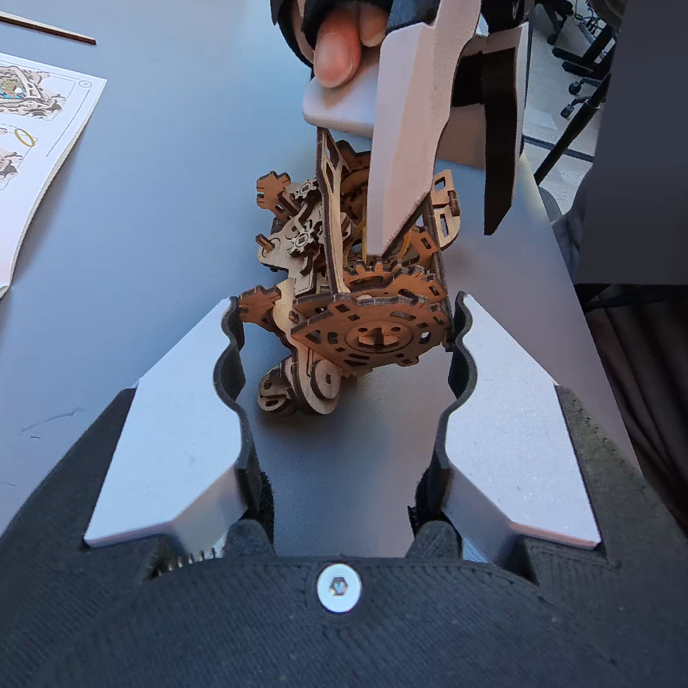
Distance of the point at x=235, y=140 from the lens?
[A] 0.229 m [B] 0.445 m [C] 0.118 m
[A] 0.229 m
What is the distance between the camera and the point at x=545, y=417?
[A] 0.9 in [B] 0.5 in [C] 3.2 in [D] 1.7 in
[C] 3.2 in
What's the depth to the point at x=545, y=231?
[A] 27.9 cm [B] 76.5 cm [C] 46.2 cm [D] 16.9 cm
[A] 27.9 cm
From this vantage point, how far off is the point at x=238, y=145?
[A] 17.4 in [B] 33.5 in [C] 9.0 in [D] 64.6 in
[C] 9.0 in
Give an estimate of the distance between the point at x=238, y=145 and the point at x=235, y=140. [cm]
0.6 cm
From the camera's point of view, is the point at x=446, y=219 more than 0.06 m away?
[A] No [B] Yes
[B] Yes
